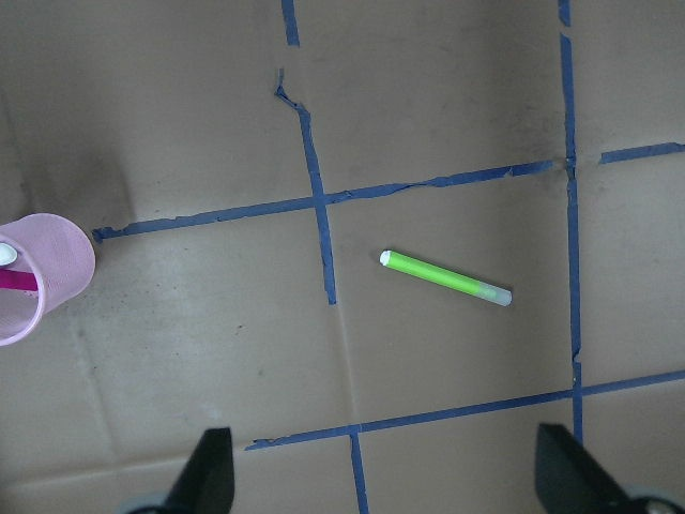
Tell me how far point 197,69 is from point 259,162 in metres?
0.093

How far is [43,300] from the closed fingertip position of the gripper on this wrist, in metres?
0.315

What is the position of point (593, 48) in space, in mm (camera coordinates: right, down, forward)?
(219, -184, 441)

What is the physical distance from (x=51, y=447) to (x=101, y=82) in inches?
14.19

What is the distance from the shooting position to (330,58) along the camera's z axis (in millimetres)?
430

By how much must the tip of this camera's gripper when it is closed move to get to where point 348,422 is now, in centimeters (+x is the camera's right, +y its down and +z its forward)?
(-1.1, 11.4, 35.1)

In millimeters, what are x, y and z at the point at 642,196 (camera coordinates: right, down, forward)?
(283, -55, 475)

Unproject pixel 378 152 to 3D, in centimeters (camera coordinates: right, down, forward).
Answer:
(2.7, -9.2, 45.1)

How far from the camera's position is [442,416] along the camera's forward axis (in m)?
0.516

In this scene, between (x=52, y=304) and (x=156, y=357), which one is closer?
(x=52, y=304)

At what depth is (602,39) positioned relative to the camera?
0.440 meters

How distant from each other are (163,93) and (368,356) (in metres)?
0.308

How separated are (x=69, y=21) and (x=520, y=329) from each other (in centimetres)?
49.6

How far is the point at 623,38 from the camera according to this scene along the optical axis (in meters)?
0.441

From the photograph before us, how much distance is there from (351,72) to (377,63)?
24 mm

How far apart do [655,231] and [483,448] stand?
0.923 feet

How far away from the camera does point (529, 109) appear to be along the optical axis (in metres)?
0.450

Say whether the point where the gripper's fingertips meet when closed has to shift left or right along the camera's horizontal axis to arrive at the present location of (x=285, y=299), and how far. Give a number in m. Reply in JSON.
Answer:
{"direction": "left", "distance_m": 0.072}

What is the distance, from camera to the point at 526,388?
0.514 metres

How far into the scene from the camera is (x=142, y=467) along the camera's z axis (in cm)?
50.8

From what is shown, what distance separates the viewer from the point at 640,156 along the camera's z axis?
0.466m

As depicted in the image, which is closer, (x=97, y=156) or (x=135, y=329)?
(x=97, y=156)

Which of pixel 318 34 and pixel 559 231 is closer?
pixel 318 34

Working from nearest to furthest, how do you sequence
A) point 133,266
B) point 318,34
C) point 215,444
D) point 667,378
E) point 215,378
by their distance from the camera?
point 215,444 → point 318,34 → point 133,266 → point 215,378 → point 667,378

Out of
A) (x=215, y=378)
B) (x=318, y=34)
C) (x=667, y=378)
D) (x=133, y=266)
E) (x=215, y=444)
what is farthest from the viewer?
(x=667, y=378)

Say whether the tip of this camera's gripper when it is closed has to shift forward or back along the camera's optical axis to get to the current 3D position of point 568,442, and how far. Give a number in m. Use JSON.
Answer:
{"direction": "back", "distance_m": 0.030}

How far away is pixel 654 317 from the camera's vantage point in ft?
1.656
